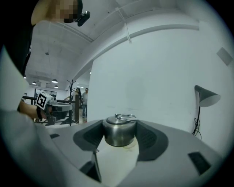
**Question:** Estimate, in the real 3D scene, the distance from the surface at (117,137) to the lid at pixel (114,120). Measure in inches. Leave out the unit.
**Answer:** 1.2

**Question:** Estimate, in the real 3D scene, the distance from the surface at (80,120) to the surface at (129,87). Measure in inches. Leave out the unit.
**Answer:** 116.8

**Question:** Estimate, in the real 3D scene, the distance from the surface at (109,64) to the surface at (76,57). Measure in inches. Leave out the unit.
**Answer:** 151.3

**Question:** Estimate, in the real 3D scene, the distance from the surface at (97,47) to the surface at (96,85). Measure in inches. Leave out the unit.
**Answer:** 48.8

